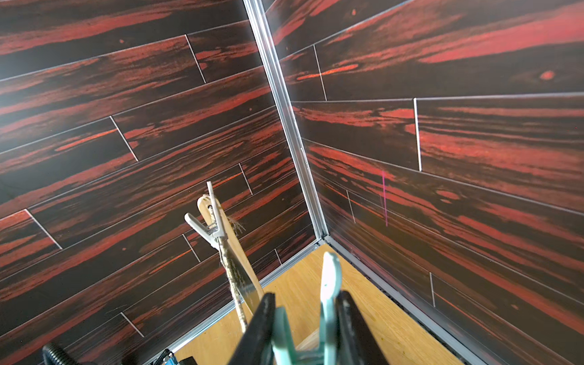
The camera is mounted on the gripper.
distance pixel (x=512, y=81) and pixel (x=378, y=291)
Use mm. Answer: 560mm.
Estimate the distance from the camera to pixel (x=66, y=29). Use mm. Answer: 484mm.
I'm checking: pixel (x=121, y=306) further than 460mm from the camera? Answer: Yes.
So how far away from us is pixel (x=407, y=153) in this picture (mm)? Answer: 373mm.
